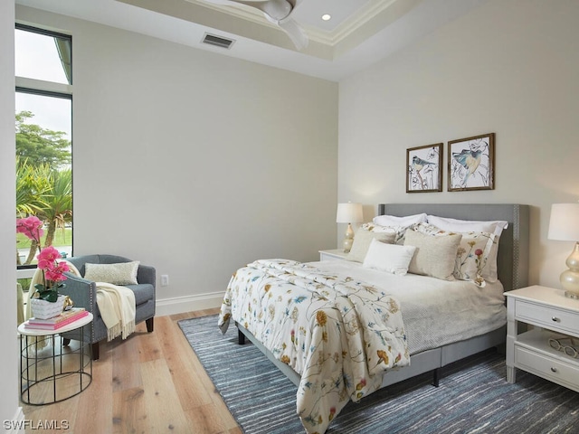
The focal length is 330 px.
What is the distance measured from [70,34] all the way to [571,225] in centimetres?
473

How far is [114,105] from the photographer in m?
3.55

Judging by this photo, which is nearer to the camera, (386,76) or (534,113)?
(534,113)

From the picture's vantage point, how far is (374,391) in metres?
2.07

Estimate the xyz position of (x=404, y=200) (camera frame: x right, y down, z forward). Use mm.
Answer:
(1405, -204, 3994)

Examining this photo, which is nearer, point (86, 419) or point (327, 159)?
point (86, 419)

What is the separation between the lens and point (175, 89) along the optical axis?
3.86 m

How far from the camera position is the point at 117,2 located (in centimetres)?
307

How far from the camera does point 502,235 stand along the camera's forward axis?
9.42 feet

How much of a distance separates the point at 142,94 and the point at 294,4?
2.17m

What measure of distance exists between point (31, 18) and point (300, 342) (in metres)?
3.91

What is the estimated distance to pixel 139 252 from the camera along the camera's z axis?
3.71m

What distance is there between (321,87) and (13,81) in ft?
12.9

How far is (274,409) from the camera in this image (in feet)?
6.84

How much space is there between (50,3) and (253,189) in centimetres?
276

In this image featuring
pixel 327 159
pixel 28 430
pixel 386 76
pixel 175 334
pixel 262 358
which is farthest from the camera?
pixel 327 159

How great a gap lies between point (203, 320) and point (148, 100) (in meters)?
2.56

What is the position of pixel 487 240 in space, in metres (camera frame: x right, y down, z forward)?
(1.66, 0.20, 2.75)

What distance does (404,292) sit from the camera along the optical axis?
2322 mm

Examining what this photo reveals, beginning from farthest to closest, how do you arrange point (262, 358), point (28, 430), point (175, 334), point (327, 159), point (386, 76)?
point (327, 159) → point (386, 76) → point (175, 334) → point (262, 358) → point (28, 430)

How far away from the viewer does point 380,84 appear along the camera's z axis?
4289mm

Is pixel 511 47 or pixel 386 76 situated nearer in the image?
pixel 511 47

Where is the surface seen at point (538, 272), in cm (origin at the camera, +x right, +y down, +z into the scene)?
(211, 47, 277)
